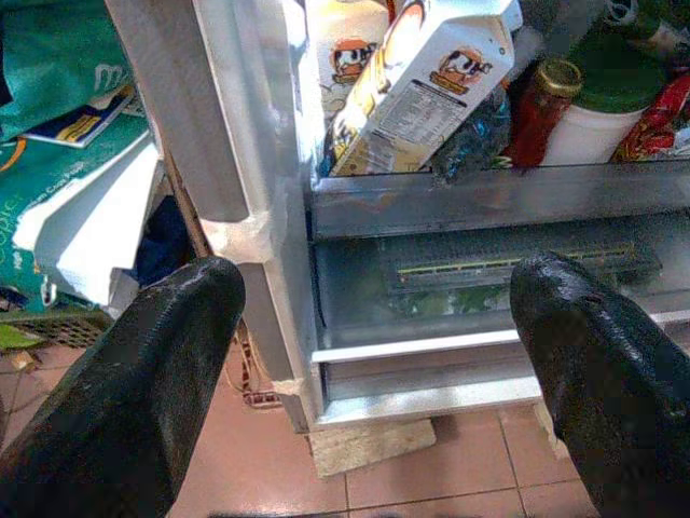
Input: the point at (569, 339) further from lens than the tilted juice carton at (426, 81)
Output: nope
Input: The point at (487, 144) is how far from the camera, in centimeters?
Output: 36.6 cm
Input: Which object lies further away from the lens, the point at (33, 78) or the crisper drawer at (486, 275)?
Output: the crisper drawer at (486, 275)
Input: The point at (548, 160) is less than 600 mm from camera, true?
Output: yep
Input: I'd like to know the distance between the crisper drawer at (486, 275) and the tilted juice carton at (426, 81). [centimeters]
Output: 23.8 cm
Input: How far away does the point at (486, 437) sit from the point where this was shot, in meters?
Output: 0.734 m
